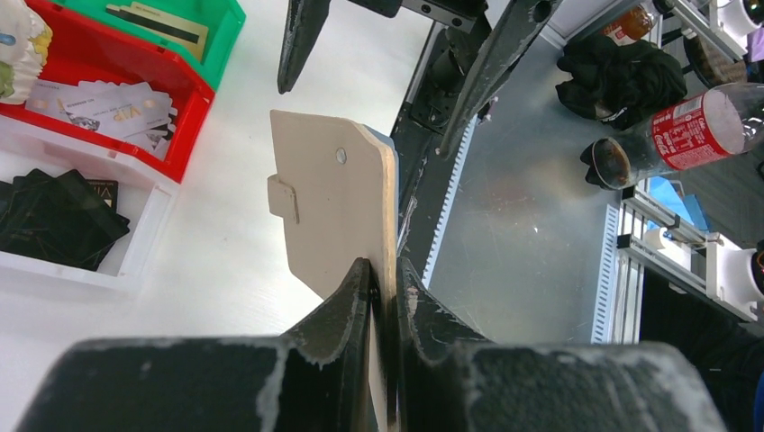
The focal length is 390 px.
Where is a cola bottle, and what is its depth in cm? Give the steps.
Location: (685, 135)
Edge pixels: (667, 108), (686, 170)
Span in pixels = sqrt((686 - 667)**2 + (170 - 108)**2) = 65 px
True span ~ 10.2 cm
Distance = focal length * true span / span in pixels = 390 * 10.2 / 65 = 61.2 cm
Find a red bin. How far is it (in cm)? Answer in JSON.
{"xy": [194, 121], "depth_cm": 43.5}
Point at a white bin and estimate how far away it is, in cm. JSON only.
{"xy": [144, 243], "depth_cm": 38.9}
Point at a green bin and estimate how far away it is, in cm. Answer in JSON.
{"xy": [230, 18], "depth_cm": 47.4}
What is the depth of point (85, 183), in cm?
39.7
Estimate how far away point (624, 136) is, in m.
0.711
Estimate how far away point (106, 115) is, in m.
0.420
